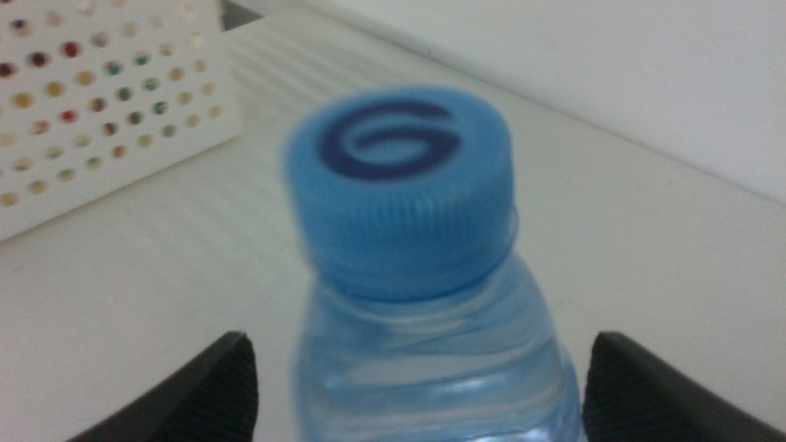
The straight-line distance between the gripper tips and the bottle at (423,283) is 168 mm.
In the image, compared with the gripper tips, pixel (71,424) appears lower.
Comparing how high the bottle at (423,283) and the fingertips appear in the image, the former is higher.
